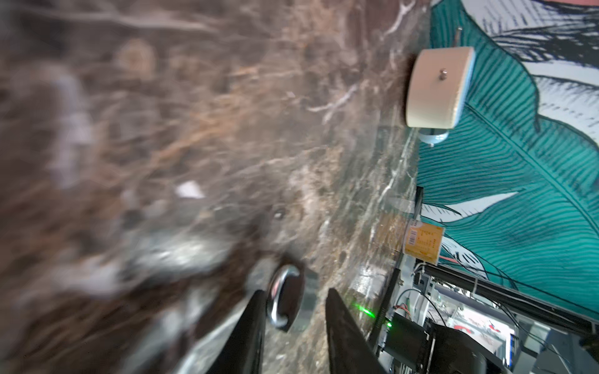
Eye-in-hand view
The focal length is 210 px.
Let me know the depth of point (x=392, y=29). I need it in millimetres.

Around 183 millimetres.

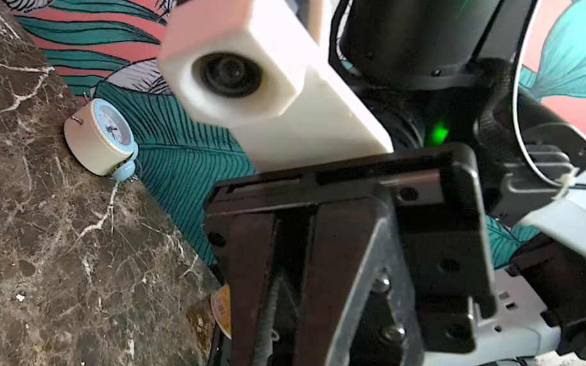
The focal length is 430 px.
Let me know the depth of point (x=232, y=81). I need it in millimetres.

Around 120 millimetres.

